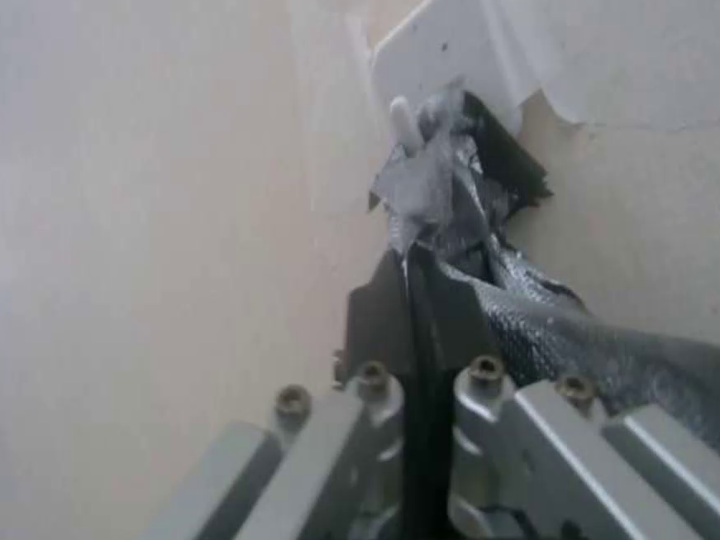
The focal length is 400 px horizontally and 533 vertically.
The distance from the camera to the surface at column 309, row 316 comes out to 22 centimeters.
The white wall hook near column 436, row 72 has a depth from the camera of 15 centimeters.
Between the surface at column 574, row 499 and the white wall hook near column 436, row 72, the distance is 12 centimeters.
Compared with the surface at column 663, row 296, the surface at column 214, row 143 is farther from the lens by 13 centimeters.
